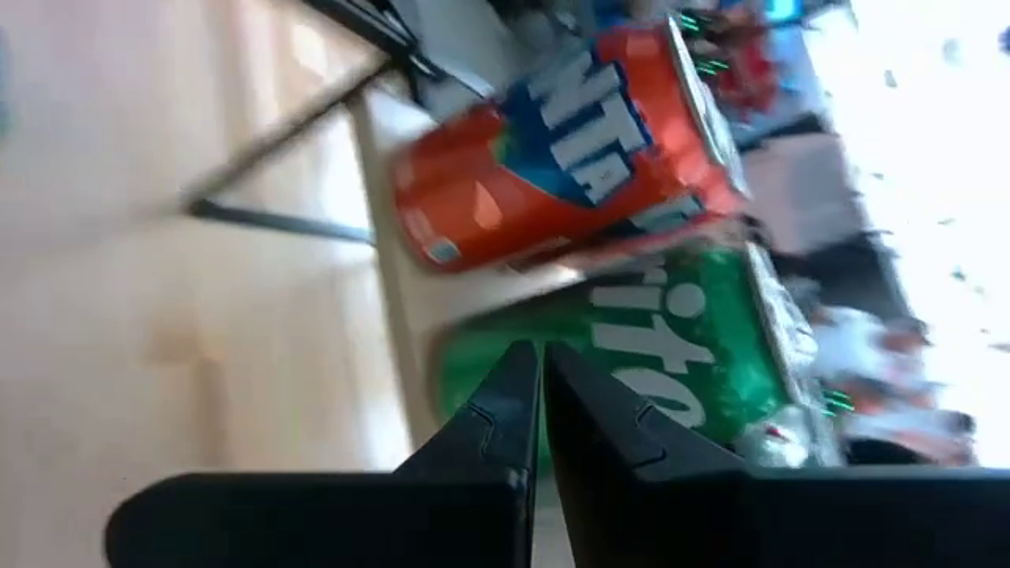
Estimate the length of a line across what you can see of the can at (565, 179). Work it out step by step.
True size ≈ 6.4 cm
Edges: (536, 73), (583, 240)
Apparent size = sqrt((583 - 536)^2 + (240 - 73)^2) = 173 px
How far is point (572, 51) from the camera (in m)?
0.173
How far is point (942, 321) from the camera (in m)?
2.879
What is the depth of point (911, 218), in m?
2.788
